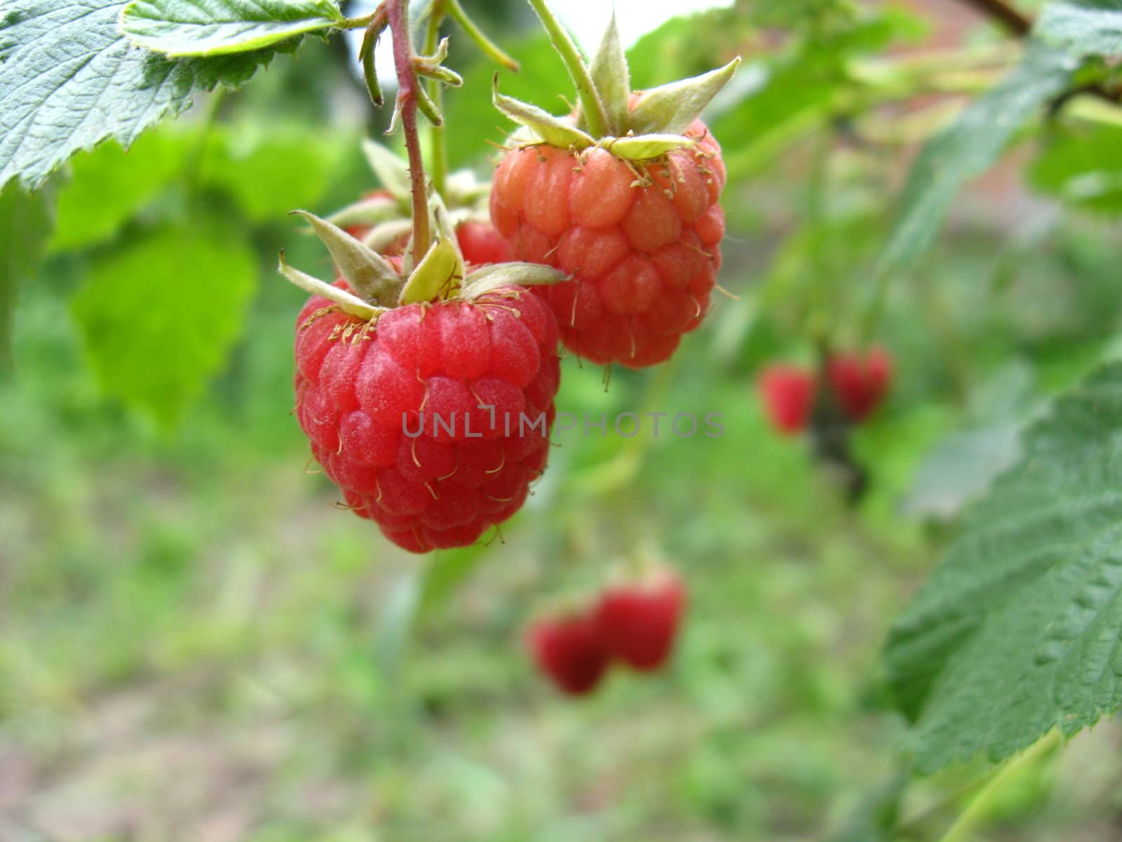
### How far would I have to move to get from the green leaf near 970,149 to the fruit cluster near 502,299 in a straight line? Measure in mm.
Looks like 61 millimeters.

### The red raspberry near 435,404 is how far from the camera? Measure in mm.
About 109 millimeters.

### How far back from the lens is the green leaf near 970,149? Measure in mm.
Roughly 147 millimeters.

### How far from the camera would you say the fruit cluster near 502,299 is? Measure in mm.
The depth is 112 millimeters.

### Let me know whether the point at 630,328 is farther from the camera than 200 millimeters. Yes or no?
No

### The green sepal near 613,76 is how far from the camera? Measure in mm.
I'd say 114 millimeters.

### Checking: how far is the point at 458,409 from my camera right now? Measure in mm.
110 millimeters from the camera.

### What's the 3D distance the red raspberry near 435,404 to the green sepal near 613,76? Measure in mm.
Around 29 millimeters.

